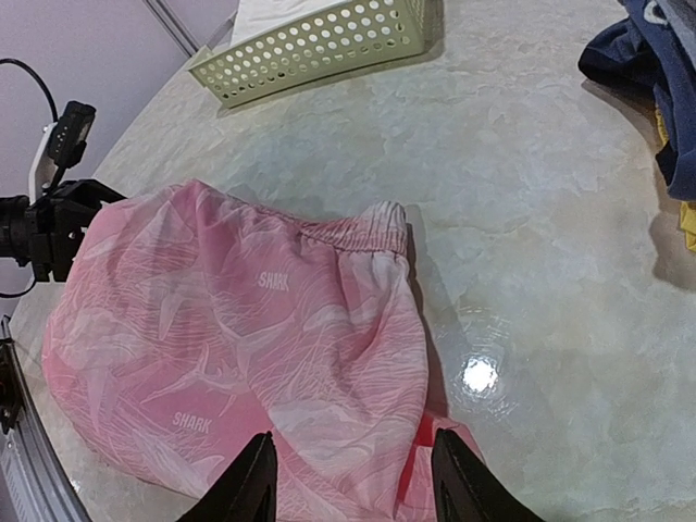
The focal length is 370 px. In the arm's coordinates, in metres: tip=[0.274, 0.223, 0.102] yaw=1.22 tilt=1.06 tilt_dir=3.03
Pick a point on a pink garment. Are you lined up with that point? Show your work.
Pink garment: at (219, 320)
Spot straight below the gripper: (405, 456)
Error right in the image ≈ -0.087 m
Error up in the image ≈ 0.068 m
Image right, in the arm's axes = (cos(yaw), sin(yaw)) = (cos(1.22), sin(1.22)) = (0.344, 0.939)
Image up, in the arm's axes = (-sin(yaw), cos(yaw)) = (-0.939, 0.344)
Move = error right · image right + error up · image up = -0.087 · (0.344, 0.939) + 0.068 · (-0.939, 0.344) = (-0.094, -0.058) m
Goal = tip + move = (0.274, 0.223) + (-0.094, -0.058) = (0.180, 0.165) m
Length of the move = √((-0.094)² + (-0.058)²) = 0.110 m
Lined up (within 0.02 m)? 0.110 ≥ 0.02, so no
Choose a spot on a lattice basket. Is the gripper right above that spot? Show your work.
Lattice basket: at (351, 35)
Spot straight below the gripper: (405, 456)
Error right in the image ≈ -0.011 m
Error up in the image ≈ 0.362 m
Image right, in the arm's axes = (cos(yaw), sin(yaw)) = (cos(1.22), sin(1.22)) = (0.344, 0.939)
Image up, in the arm's axes = (-sin(yaw), cos(yaw)) = (-0.939, 0.344)
Move = error right · image right + error up · image up = -0.011 · (0.344, 0.939) + 0.362 · (-0.939, 0.344) = (-0.344, 0.114) m
Goal = tip + move = (0.274, 0.223) + (-0.344, 0.114) = (-0.070, 0.337) m
Length of the move = √((-0.344)² + 0.114²) = 0.362 m
Lined up (within 0.02 m)? 0.362 ≥ 0.02, so no
